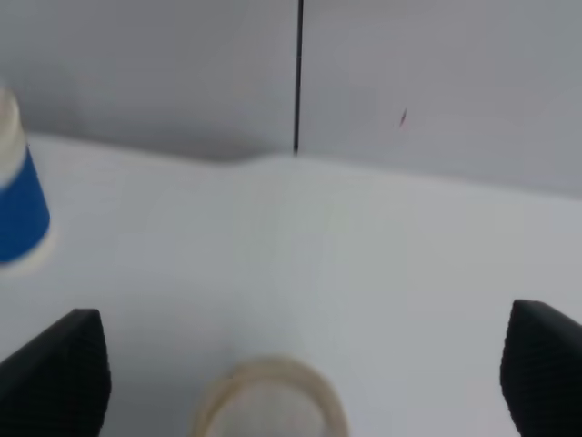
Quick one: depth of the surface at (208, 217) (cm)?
38.8 centimeters
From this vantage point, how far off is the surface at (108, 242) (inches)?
14.6 inches
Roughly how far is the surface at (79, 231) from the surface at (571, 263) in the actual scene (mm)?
328 millimeters
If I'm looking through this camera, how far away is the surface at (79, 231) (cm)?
37.7 centimeters
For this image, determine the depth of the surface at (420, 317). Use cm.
33.5 centimeters
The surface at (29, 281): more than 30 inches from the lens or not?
no
